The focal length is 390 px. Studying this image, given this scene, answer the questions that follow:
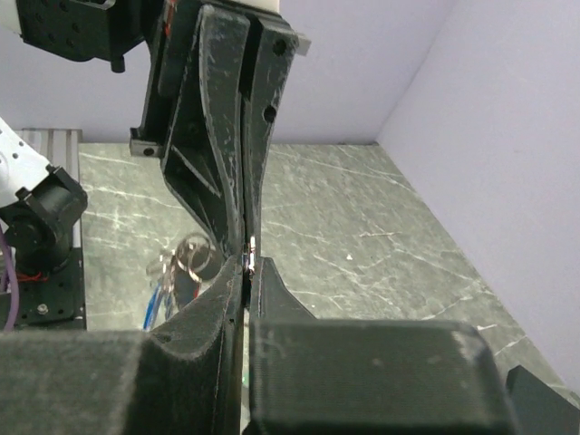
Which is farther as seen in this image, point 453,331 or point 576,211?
point 576,211

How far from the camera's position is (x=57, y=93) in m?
0.653

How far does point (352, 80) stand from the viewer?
0.872 metres

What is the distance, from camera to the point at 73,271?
0.518 meters

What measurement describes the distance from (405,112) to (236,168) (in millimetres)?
850

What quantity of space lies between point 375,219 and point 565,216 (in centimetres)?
31.4

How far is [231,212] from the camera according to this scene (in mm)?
191

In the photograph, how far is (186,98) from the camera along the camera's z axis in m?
0.199

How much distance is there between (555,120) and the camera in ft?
2.193

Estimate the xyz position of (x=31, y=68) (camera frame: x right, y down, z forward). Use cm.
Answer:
(-41.7, -24.0, 60.5)

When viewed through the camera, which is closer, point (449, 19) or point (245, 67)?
point (245, 67)

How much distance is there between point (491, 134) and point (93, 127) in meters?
0.760

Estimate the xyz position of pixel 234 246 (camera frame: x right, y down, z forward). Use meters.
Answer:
(-0.027, 0.014, 0.190)

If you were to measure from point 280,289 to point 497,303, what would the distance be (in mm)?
766

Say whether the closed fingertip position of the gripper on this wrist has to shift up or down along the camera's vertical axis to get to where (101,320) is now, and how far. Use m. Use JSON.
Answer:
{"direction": "down", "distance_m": 0.116}

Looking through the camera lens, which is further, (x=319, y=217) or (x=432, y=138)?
(x=432, y=138)

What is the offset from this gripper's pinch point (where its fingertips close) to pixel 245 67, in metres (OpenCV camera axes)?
(-0.008, -0.092, 0.043)

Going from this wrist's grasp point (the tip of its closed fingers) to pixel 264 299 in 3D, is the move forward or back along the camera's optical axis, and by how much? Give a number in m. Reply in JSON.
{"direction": "back", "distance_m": 0.052}

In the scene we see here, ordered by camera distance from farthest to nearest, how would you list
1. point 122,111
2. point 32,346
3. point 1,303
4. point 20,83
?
point 122,111, point 20,83, point 1,303, point 32,346

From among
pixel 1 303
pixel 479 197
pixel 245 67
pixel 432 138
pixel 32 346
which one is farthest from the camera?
pixel 432 138

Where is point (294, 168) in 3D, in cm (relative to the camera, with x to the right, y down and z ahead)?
(0.7, -10.6, 84.5)

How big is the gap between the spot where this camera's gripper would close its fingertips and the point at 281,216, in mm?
584

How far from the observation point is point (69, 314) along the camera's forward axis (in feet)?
1.570

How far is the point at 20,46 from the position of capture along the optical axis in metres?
0.574

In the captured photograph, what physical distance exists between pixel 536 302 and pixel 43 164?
0.790 metres

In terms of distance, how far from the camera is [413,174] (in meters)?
0.941

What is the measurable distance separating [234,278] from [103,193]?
0.606m
